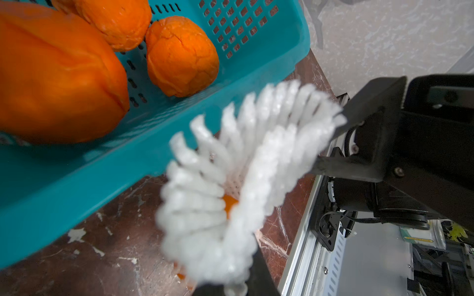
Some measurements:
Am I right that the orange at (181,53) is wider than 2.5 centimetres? Yes
